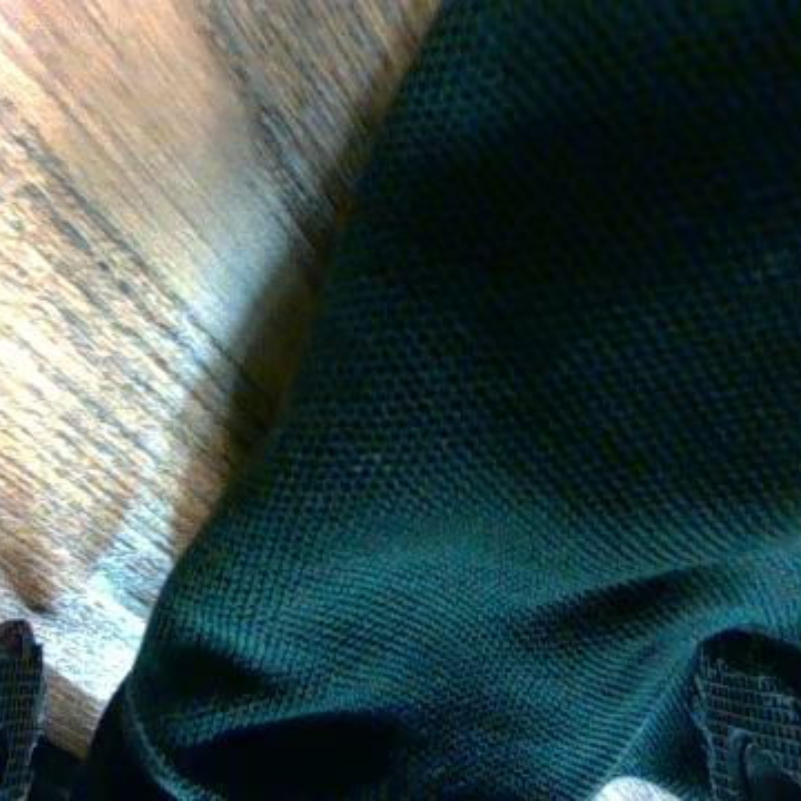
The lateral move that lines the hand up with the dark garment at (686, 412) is 1.0 in right.
